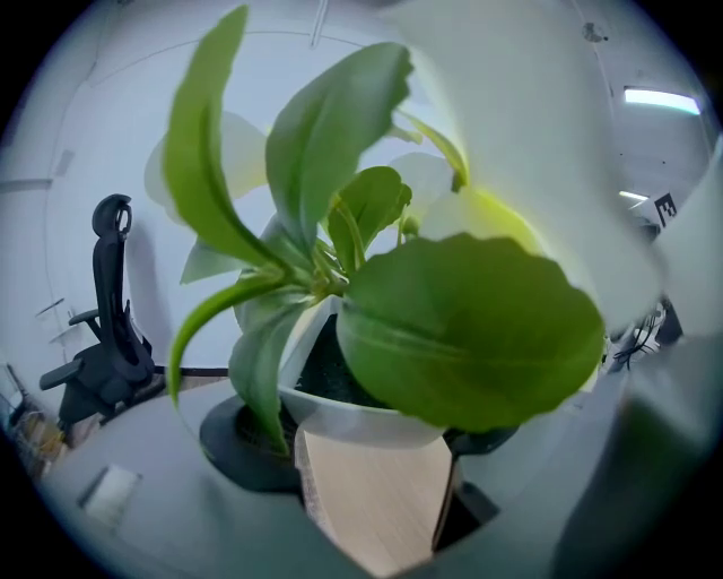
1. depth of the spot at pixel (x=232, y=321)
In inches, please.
Around 31.1 inches
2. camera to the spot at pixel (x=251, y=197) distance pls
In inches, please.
Around 24.7 inches
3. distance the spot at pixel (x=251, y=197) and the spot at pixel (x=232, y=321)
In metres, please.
Around 0.650 metres
